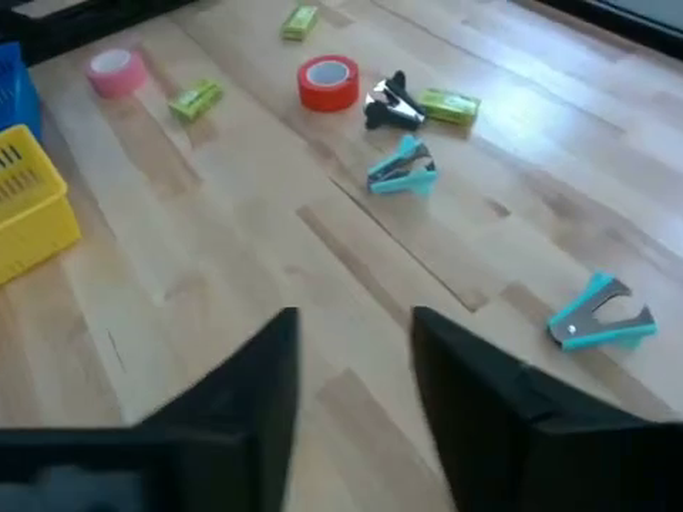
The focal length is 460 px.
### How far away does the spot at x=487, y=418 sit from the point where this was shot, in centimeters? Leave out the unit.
7.0

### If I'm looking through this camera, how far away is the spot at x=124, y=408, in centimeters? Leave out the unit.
29.3

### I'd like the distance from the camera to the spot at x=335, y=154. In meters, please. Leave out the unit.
0.420

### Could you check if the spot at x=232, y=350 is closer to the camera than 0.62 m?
Yes.

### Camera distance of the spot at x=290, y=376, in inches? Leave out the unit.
3.4

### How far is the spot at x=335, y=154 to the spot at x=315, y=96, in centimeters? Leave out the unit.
7.2

